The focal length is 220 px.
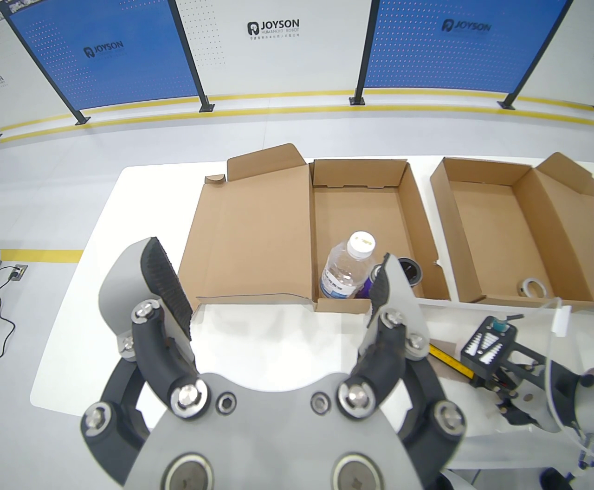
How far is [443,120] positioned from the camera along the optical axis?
187.4cm

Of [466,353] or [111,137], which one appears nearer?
[466,353]

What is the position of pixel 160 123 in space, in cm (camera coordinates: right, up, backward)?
(-119.8, 123.7, -214.7)

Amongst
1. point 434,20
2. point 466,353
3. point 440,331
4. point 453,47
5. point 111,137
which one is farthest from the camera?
point 111,137

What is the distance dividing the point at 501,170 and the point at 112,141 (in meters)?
2.779

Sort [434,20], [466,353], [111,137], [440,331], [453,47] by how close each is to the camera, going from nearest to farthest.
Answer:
[466,353]
[440,331]
[434,20]
[453,47]
[111,137]

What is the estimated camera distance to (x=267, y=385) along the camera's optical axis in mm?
358

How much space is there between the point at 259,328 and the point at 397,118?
7.488ft

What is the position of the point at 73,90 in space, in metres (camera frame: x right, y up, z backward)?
(-2.170, 1.636, -2.095)

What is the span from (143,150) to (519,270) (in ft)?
8.128

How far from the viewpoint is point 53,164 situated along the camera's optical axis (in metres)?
1.976

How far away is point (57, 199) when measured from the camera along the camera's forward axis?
5.664ft

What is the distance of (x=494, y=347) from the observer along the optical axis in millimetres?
240

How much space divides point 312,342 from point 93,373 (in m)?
0.400

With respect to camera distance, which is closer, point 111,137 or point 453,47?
point 453,47

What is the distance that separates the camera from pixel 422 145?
1744 mm

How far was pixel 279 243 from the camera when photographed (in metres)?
0.419

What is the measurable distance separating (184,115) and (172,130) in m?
0.252

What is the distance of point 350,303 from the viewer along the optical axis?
13.84 inches

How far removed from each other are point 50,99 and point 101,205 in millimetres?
1846

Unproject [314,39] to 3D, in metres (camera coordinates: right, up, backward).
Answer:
(0.270, 1.697, -1.719)

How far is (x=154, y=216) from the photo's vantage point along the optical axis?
0.535m

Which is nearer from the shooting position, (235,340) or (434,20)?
(235,340)
